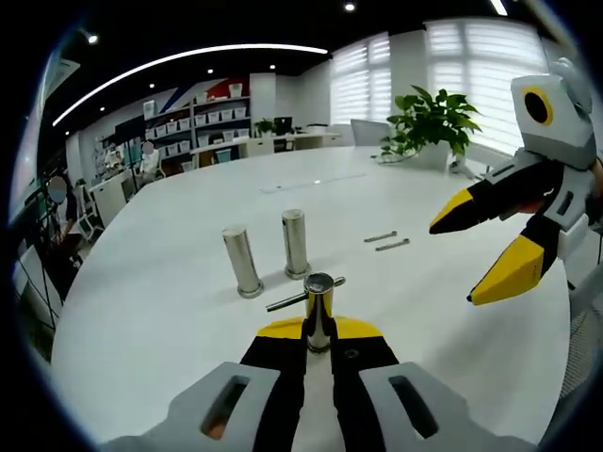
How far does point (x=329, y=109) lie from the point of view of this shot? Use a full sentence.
From where the picture was taken, point (x=329, y=109) is about 3.818 meters away.

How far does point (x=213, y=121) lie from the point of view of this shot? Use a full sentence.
From where the picture was taken, point (x=213, y=121) is about 3.739 meters away.

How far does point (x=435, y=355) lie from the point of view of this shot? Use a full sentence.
From where the picture was taken, point (x=435, y=355) is about 0.106 meters away.

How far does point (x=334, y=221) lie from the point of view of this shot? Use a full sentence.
From where the picture was taken, point (x=334, y=221) is about 0.294 meters away.

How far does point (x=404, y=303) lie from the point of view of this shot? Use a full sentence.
From where the picture was taken, point (x=404, y=303) is about 0.156 meters away.

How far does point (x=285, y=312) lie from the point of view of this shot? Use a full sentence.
From where the picture was taken, point (x=285, y=312) is about 0.155 meters away.

